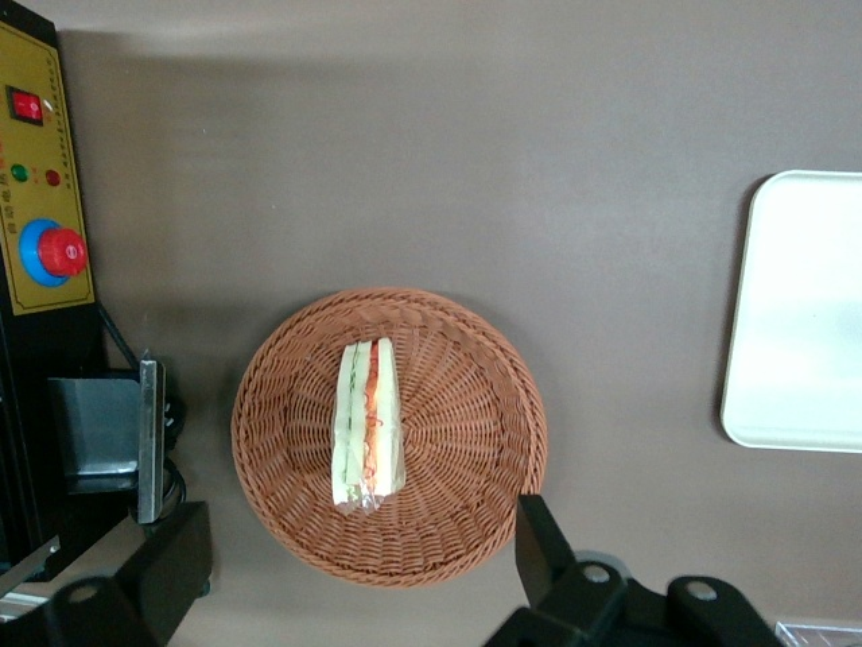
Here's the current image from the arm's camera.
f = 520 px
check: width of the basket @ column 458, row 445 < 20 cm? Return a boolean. False
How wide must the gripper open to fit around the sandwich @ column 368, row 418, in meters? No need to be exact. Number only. 0.06
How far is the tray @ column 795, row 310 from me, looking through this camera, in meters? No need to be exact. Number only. 0.50
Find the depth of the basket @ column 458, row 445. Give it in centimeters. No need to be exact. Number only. 53
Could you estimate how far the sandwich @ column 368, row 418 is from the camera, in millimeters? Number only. 445
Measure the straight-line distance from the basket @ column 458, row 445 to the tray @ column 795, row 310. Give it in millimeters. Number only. 349
